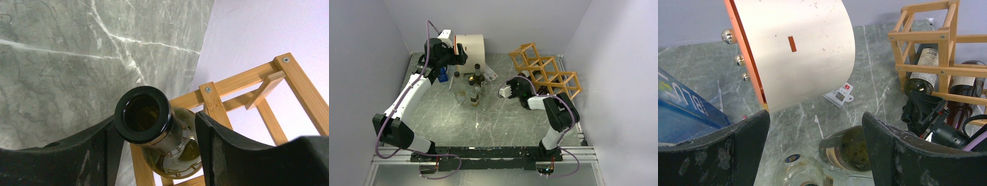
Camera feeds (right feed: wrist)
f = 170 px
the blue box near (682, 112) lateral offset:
15.7 centimeters left
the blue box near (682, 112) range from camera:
19.2 centimeters
